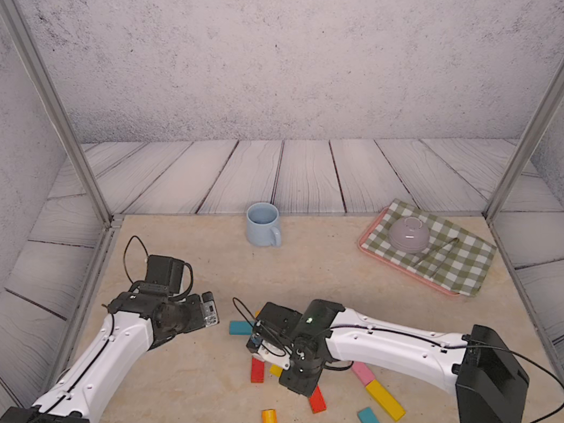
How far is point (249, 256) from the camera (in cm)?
114.3
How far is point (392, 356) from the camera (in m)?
0.524
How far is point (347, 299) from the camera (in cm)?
103.0
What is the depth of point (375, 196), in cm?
122.9
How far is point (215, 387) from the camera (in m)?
0.897
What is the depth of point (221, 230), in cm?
121.2
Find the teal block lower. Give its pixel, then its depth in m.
(368, 418), 0.848 m
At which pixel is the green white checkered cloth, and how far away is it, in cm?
(455, 260), 111.4 cm
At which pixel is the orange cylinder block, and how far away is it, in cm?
(270, 417), 84.2 cm
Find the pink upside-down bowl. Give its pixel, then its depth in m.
(408, 235), 1.125 m
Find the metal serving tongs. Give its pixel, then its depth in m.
(452, 242), 1.158 m
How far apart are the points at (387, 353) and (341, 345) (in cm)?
6.5
